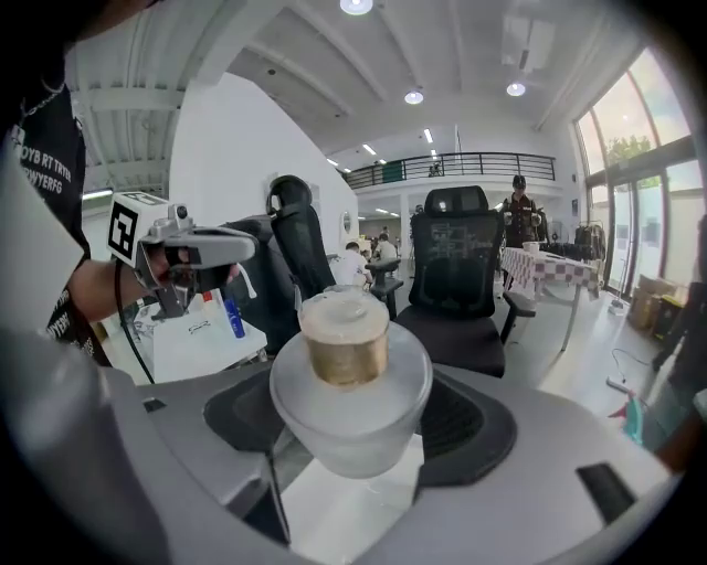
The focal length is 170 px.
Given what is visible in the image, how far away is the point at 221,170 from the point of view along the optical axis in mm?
1543

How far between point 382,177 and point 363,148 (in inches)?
59.47

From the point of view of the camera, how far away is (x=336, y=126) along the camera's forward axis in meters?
5.129

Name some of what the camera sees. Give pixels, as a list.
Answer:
- bottle (347, 369)

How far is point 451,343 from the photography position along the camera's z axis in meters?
0.600

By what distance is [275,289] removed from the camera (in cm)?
108.7

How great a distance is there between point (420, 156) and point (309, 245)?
7.098 metres

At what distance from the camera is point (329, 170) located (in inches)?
132.30

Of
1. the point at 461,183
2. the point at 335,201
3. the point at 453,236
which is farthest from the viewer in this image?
the point at 461,183

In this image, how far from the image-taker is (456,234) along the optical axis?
830 millimetres

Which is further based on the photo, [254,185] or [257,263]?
[254,185]

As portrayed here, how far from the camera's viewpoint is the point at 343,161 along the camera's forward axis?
6.227 meters

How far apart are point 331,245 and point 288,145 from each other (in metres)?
2.138

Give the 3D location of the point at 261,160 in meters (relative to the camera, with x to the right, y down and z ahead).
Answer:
(-1.424, -1.822, 2.006)

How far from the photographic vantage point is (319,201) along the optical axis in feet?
10.096

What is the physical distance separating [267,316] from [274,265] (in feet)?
1.159

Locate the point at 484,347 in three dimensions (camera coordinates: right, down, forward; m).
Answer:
(0.508, 0.262, 0.536)

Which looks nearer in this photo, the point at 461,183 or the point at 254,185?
the point at 254,185
